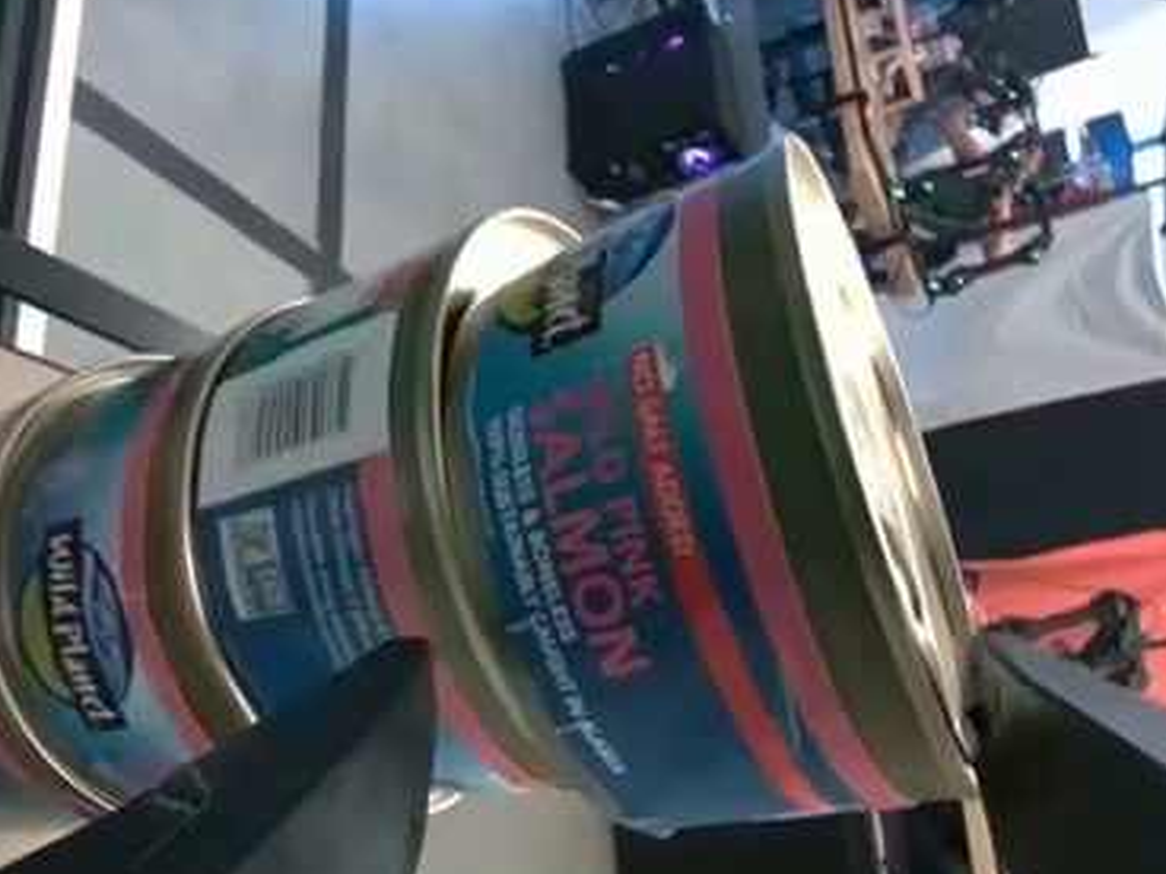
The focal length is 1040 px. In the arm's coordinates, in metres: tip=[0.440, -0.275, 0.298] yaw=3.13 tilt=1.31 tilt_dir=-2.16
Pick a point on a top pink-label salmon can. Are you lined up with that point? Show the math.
Top pink-label salmon can: pixel (665, 522)
Spot straight below the gripper: (724, 690)
Error right in the image ≈ -0.013 m
Error up in the image ≈ 0.013 m
Image right, in the arm's axes = (cos(yaw), sin(yaw)) = (cos(3.13), sin(3.13)) = (-1.000, 0.012)
Image up, in the arm's axes = (-sin(yaw), cos(yaw)) = (-0.012, -1.000)
Move = error right × image right + error up × image up = -0.013 × (-1.000, 0.012) + 0.013 × (-0.012, -1.000) = (0.013, -0.013) m
New position = tip + move = (0.440, -0.275) + (0.013, -0.013) = (0.453, -0.288) m
Distance to move = √(0.013² + (-0.013)²) = 0.018 m
Lined up (within 0.02 m)? 0.018 < 0.02, so yes
